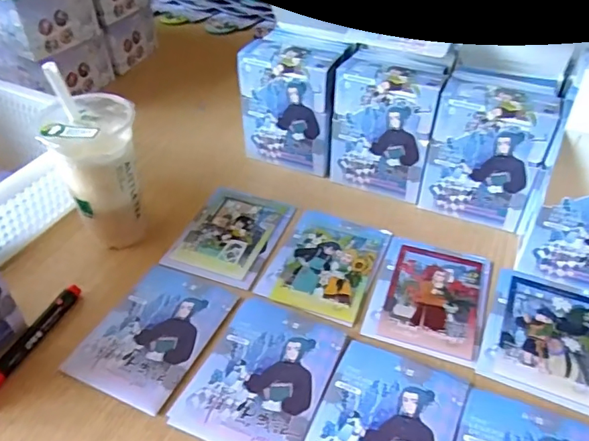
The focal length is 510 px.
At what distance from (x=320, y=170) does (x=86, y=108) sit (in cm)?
29.3

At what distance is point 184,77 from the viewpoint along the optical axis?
2.917 feet

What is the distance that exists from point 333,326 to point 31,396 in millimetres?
280

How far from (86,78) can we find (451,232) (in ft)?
1.989

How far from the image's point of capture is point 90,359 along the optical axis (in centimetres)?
46.9

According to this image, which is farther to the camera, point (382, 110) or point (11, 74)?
point (11, 74)

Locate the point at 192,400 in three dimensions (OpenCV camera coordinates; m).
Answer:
(-0.087, 0.154, 0.434)

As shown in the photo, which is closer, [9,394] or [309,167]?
[9,394]

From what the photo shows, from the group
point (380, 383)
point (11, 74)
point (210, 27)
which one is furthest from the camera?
point (210, 27)

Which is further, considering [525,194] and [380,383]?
[525,194]

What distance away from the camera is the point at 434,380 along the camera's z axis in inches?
17.43

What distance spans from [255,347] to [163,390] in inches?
3.49

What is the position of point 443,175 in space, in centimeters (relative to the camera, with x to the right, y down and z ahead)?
(16.9, -5.1, 57.8)

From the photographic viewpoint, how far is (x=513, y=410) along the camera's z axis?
425mm

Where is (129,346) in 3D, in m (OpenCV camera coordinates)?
(-0.156, 0.119, 0.479)

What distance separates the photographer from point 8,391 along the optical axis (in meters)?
0.453

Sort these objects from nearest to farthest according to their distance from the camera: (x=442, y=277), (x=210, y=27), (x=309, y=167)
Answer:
(x=442, y=277) → (x=309, y=167) → (x=210, y=27)

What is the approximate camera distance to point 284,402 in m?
0.433

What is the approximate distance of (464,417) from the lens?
0.420 meters

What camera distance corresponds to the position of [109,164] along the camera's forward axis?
495mm

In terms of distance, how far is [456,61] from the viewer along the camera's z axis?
0.599 meters

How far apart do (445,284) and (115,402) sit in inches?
13.31

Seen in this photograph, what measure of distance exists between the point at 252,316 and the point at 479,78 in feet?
1.170
